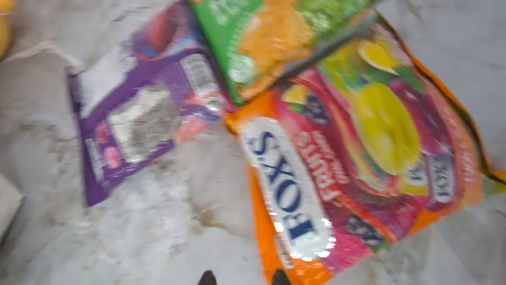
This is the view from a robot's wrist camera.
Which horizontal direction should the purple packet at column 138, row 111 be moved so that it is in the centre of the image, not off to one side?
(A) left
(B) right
(B)
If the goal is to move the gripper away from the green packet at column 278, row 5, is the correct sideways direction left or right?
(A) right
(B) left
(B)
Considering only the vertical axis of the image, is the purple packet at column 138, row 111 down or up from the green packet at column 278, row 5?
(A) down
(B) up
(A)
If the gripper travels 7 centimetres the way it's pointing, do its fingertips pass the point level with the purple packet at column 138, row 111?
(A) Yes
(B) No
(B)
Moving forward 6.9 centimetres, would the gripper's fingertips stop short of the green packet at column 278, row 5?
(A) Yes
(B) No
(A)
